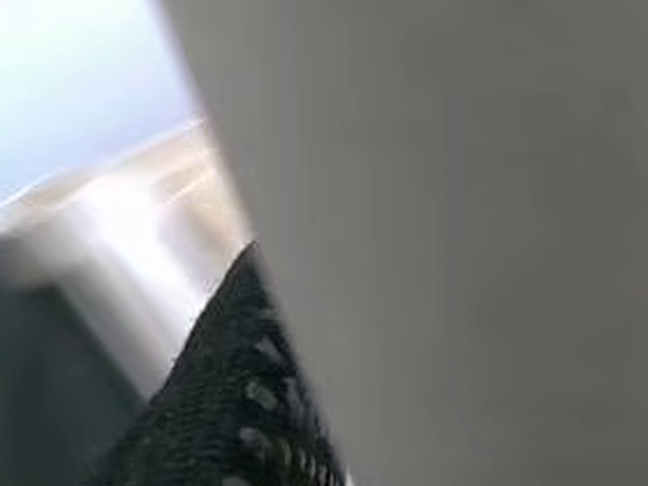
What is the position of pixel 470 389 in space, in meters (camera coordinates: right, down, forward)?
(0.008, 0.008, 0.053)

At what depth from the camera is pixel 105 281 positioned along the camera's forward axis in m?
0.418

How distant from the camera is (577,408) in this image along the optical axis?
5.1cm

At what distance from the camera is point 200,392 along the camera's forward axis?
0.222 ft

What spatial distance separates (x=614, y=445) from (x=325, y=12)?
2.8cm

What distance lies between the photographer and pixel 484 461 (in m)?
0.054

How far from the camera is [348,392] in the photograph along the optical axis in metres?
0.057

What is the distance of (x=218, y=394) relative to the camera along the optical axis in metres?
0.067

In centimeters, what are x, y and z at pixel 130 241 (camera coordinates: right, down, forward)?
(-8.0, -0.1, 41.5)

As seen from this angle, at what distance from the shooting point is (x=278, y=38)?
0.168 ft

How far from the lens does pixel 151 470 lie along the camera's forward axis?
0.064m

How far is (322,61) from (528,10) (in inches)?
0.47
